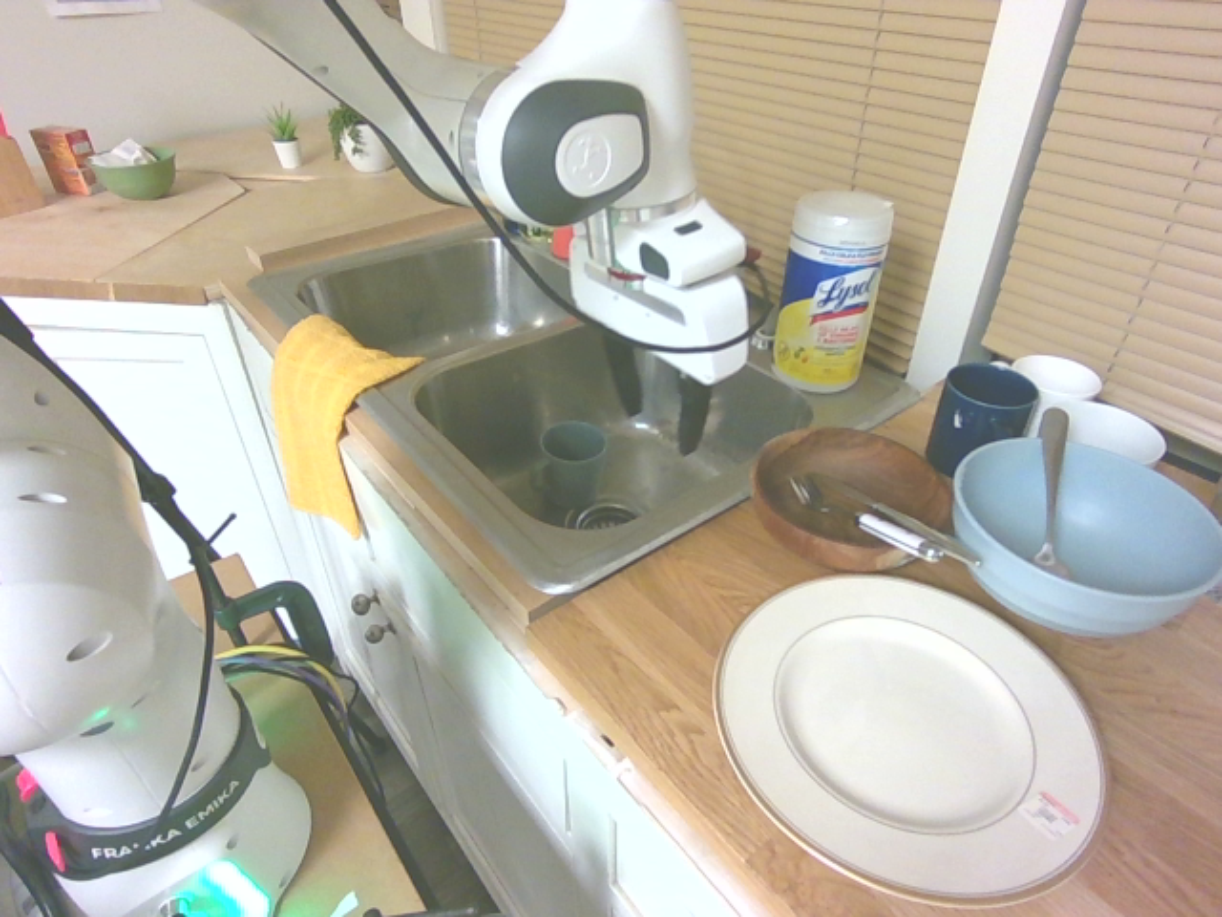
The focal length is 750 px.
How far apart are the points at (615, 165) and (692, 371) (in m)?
0.18
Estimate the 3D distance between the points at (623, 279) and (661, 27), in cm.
17.3
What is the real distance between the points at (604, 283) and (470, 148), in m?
0.19
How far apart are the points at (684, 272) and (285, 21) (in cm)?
27.3
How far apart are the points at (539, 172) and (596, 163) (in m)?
0.04
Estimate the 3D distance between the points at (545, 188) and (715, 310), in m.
0.15
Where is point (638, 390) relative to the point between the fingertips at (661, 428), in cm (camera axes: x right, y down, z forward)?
-2.0, -3.7, 1.8
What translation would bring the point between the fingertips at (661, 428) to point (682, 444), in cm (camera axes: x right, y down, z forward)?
1.5, 1.5, -4.4
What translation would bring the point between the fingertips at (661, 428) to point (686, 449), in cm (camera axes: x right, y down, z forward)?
1.9, 2.0, -4.0
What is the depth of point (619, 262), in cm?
55.6
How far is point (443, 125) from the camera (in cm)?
47.9
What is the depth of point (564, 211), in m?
0.46
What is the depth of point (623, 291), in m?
0.61
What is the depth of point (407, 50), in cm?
48.2
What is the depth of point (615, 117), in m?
0.45
